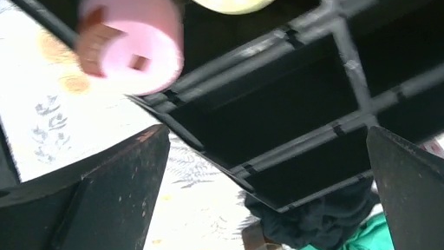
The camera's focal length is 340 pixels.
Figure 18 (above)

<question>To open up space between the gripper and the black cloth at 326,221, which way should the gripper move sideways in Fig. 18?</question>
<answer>left</answer>
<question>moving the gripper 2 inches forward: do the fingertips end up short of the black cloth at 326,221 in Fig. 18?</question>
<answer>yes</answer>
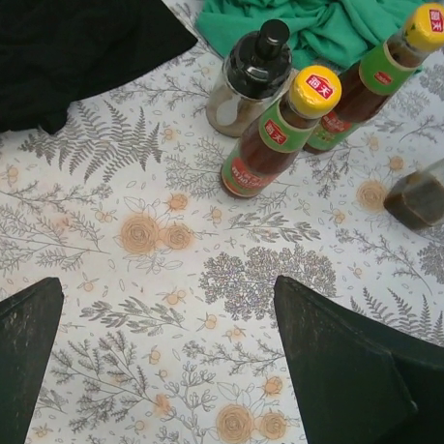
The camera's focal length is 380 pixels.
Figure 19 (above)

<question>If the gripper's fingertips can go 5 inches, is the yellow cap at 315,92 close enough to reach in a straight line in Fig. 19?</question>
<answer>no</answer>
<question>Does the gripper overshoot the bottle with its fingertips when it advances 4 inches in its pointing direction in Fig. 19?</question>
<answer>no</answer>
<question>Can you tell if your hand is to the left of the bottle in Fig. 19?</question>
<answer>yes</answer>
